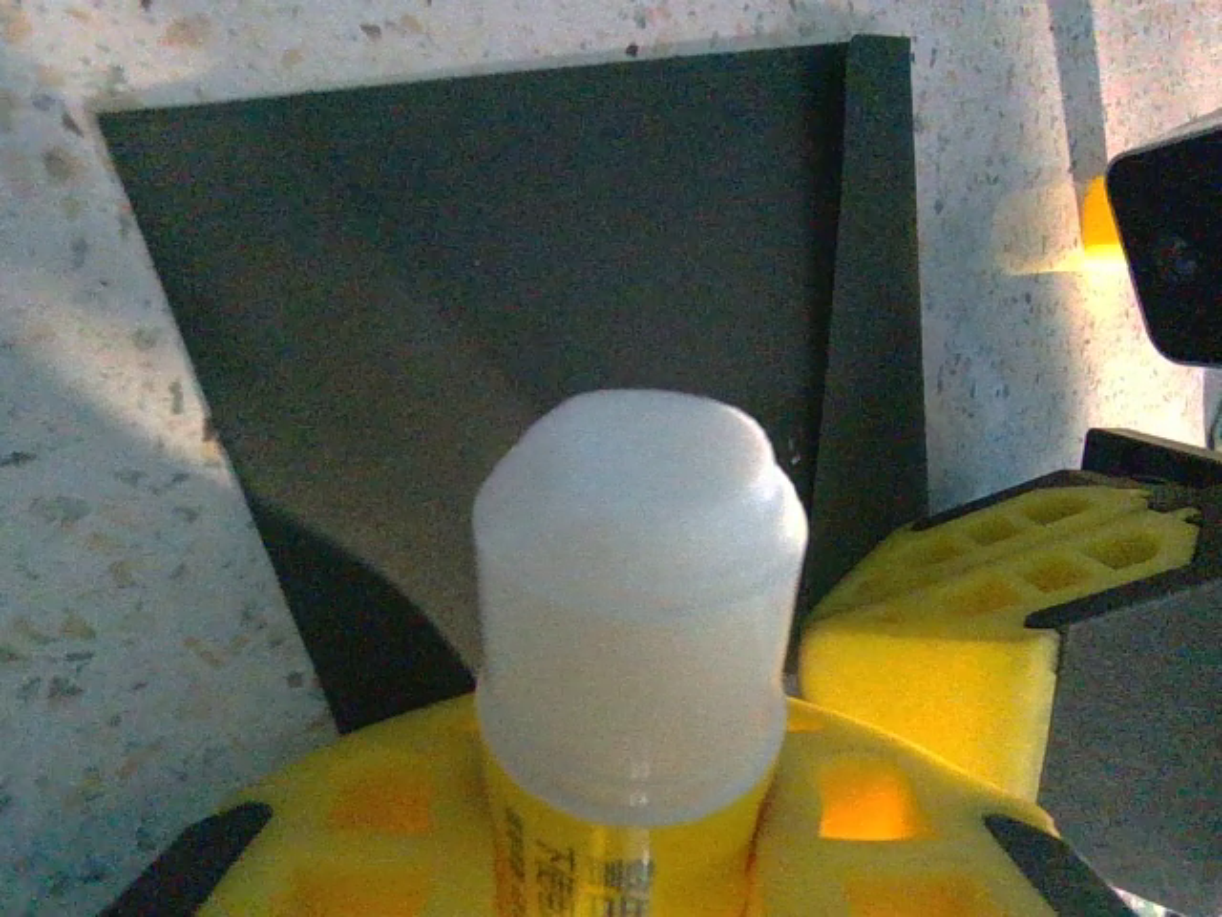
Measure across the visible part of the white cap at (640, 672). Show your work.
Actual size ≈ 3.0 cm
Opposite edges: (640, 390), (640, 824)
Size in the image = 824 - 390 = 434 px
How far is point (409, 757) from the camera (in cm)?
7.3
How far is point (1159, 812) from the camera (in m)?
0.108
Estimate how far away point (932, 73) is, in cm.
14.6
